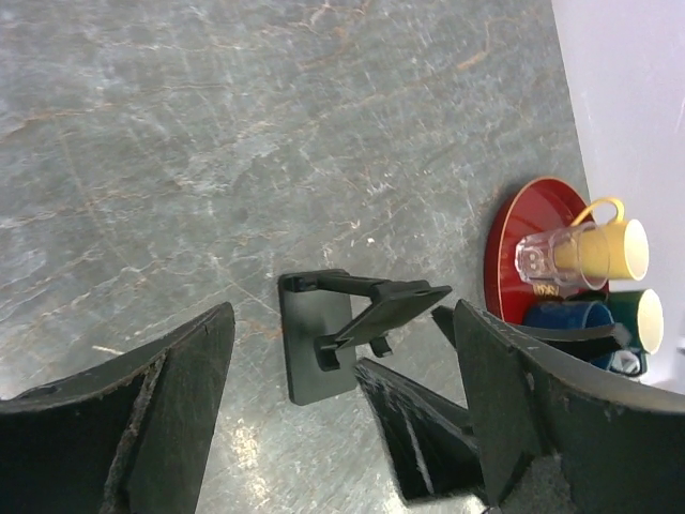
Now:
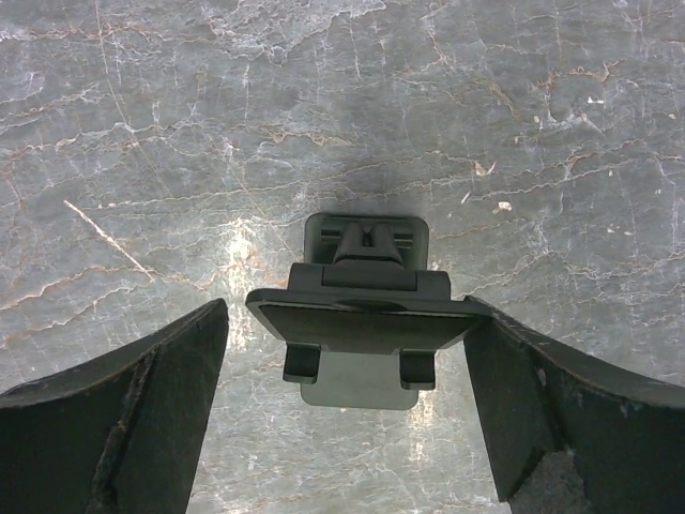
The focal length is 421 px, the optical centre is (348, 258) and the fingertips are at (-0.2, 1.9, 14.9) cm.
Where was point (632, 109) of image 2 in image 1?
[402, 175]
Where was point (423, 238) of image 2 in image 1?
[343, 271]
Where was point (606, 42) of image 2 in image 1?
[382, 145]
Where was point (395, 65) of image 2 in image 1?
[294, 180]
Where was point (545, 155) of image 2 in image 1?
[378, 208]
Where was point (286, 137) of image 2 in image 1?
[248, 240]
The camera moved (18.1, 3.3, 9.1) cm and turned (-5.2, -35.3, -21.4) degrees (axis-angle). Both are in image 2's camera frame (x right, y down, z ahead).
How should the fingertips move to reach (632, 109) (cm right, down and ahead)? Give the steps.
Same point in image 1: (402, 175)
Lens distortion: small
Corrected for the turn = (402, 175) rotated by (5.2, 35.3, 21.4) degrees = (788, 193)
Shift in x = 788 - 632 = 156 px
Pixels from centre = 788 - 348 = 440 px
Depth = (focal length · move right - pixels from centre · move ahead) / shift = (421 · 18.1 - 440 · 9.1) / 156 = (7620.1 - 4004) / 156 = 3616.1 / 156 = 23.2 cm
Right of the camera ≈ 15.8 cm
Down from the camera ≈ -8.3 cm
Offset = (right, down, depth) - fingertips = (15.8, -8.3, 23.2) - (-0.2, 1.9, 14.9) = (16.0, -10.2, 8.3) cm
Between the fingers? no
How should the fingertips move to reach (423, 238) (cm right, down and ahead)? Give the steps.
Same point in image 1: (343, 271)
Lens distortion: small
Corrected for the turn = (343, 271) rotated by (5.2, 35.3, 21.4) degrees = (634, 284)
Shift in x = 634 - 423 = 211 px
Pixels from centre = 634 - 348 = 286 px
Depth = (focal length · move right - pixels from centre · move ahead) / shift = (421 · 18.1 - 286 · 9.1) / 211 = (7620.1 - 2602.6) / 211 = 5017.5 / 211 = 23.8 cm
Right of the camera = (x - centre x) · depth / focal length = (423 - 348) · 23.8 / 421 = 4.2 cm
Down from the camera = (y - centre y) · depth / focal length = (238 - 258) · 23.8 / 421 = -1.1 cm
Offset = (right, down, depth) - fingertips = (4.2, -1.1, 23.8) - (-0.2, 1.9, 14.9) = (4.4, -3.0, 8.9) cm
Between the fingers? no
